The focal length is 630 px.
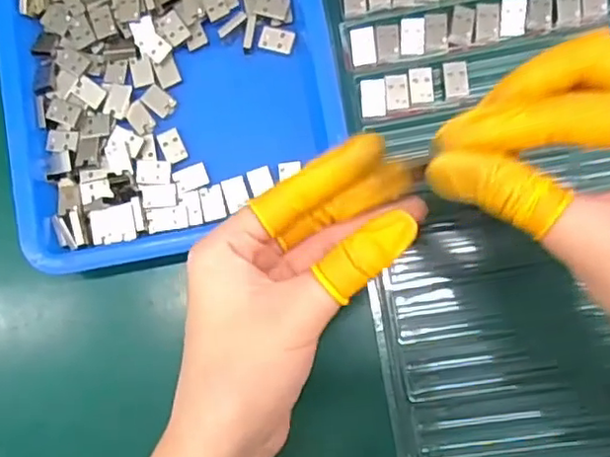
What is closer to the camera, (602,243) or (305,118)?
(602,243)

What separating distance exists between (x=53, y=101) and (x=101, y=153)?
1.58 inches

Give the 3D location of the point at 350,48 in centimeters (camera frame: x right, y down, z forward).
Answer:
(2.3, -9.4, 33.8)

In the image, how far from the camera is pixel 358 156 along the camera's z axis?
26.0 centimetres

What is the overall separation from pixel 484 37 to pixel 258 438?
0.232 metres

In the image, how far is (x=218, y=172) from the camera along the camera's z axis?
332 millimetres

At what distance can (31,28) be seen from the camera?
340 mm

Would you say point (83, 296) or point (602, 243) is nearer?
point (602, 243)

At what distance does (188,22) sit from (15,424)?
0.238 metres

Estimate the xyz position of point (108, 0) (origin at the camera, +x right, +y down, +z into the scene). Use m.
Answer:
(-0.109, -0.125, 0.341)

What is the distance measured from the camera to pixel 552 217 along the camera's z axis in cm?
22.0

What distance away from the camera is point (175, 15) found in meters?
0.340

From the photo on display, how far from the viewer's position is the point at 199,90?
34.1cm

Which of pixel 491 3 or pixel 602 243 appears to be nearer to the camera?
pixel 602 243

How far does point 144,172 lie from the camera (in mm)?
328

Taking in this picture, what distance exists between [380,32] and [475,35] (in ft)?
0.157

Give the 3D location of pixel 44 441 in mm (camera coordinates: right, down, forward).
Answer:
(-141, 115, 323)

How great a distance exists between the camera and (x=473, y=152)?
0.227 metres

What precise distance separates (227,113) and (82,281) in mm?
122

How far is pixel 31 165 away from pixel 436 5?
0.748ft

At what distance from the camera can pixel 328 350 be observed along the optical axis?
0.332 meters
